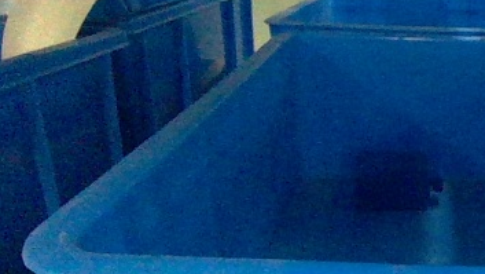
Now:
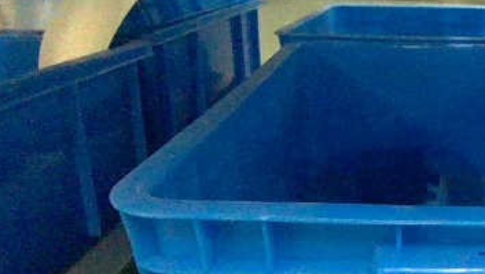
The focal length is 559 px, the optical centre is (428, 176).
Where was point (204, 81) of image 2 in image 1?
[190, 72]
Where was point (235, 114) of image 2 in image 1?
[207, 123]
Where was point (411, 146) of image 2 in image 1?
[412, 147]
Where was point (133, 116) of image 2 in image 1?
[107, 112]
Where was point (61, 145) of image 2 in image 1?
[17, 149]
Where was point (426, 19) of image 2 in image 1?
[430, 6]
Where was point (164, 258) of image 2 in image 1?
out of view
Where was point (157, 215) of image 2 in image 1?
out of view
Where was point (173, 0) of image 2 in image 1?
out of view
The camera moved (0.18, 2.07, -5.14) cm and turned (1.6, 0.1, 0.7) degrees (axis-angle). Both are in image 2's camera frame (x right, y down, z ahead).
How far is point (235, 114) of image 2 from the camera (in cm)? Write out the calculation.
Same point in image 1: (207, 123)
Lens distortion: small
Corrected for the turn = (207, 123) rotated by (-1.6, -0.1, -0.7) degrees = (206, 141)
Shift in x = 206 - 235 = -29 px
Pixels from centre = 206 - 428 = -222 px
Depth = (focal length * move right - pixels from centre * move ahead) / shift = (559 * 0.18 - (-222) * (-5.14)) / (-29) = (100.62 - 1141.08) / (-29) = -1040.46 / (-29) = 35.9 cm
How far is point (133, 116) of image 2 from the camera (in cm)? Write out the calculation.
Same point in image 1: (107, 112)
Lens distortion: small
Corrected for the turn = (107, 112) rotated by (-1.6, -0.1, -0.7) degrees = (106, 132)
Shift in x = 106 - 133 = -27 px
Pixels from centre = 106 - 428 = -322 px
Depth = (focal length * move right - pixels from centre * move ahead) / shift = (559 * 0.18 - (-322) * (-5.14)) / (-27) = (100.62 - 1655.08) / (-27) = -1554.46 / (-27) = 57.6 cm
